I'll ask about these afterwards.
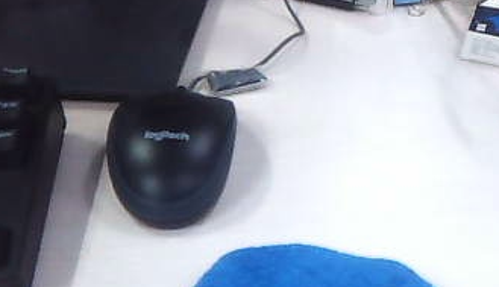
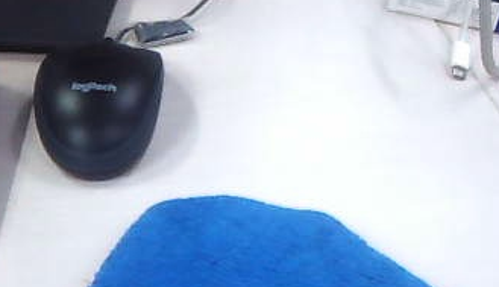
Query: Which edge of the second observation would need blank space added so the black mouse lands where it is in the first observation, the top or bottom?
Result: Top.
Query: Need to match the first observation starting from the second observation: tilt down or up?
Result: Up.
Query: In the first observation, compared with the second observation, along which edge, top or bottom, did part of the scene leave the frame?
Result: Bottom.
